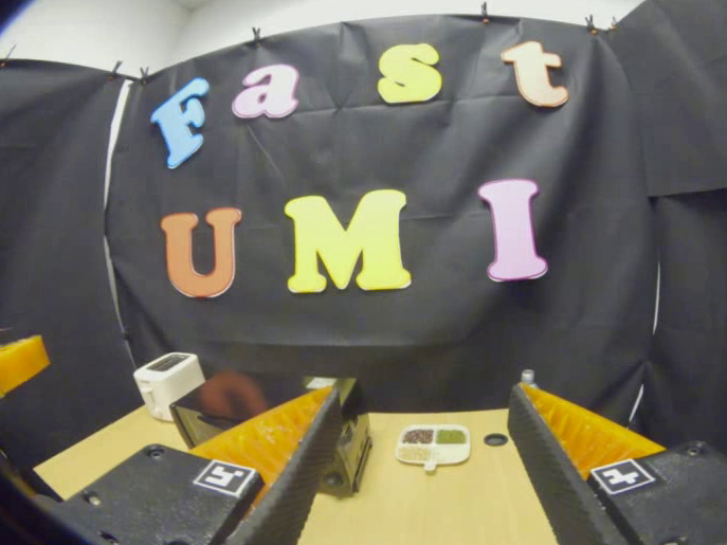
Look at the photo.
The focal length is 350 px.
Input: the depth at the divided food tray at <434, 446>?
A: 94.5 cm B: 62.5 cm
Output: B
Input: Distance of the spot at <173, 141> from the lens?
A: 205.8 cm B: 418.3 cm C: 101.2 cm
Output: C
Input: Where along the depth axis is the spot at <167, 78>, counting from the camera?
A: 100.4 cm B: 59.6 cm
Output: A
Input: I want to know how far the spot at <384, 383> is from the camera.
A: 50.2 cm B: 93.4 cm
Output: B
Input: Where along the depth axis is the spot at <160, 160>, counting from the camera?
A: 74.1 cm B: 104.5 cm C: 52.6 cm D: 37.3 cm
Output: B
